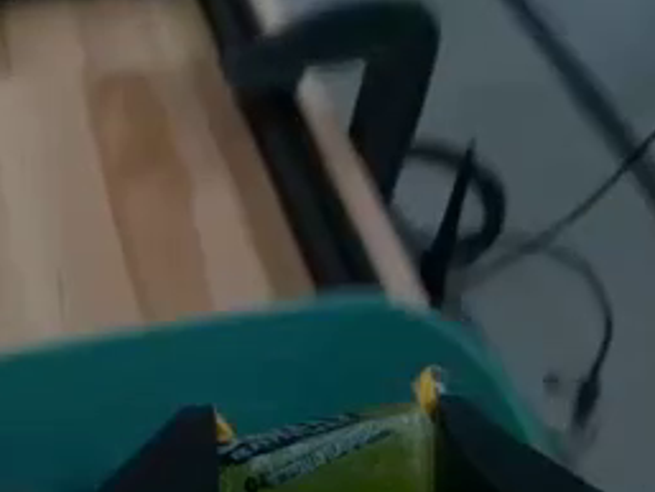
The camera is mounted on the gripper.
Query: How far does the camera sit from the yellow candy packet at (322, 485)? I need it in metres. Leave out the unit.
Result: 0.098
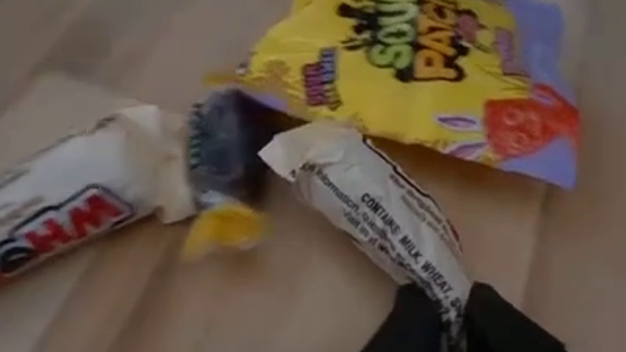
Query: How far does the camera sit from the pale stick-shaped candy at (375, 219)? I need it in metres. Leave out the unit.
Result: 0.097
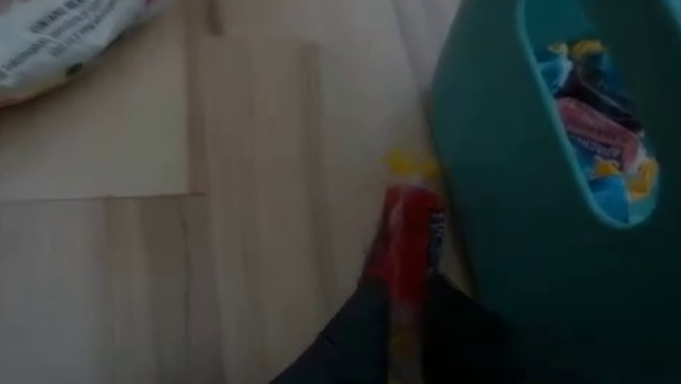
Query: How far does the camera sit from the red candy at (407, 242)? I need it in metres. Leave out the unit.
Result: 0.110
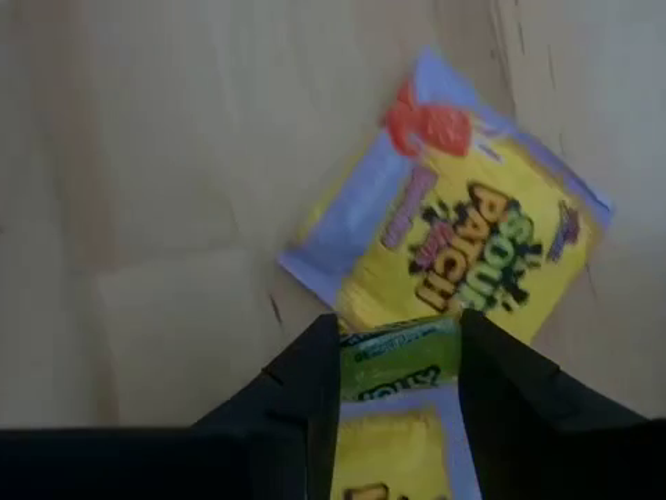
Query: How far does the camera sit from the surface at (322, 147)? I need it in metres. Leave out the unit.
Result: 0.136
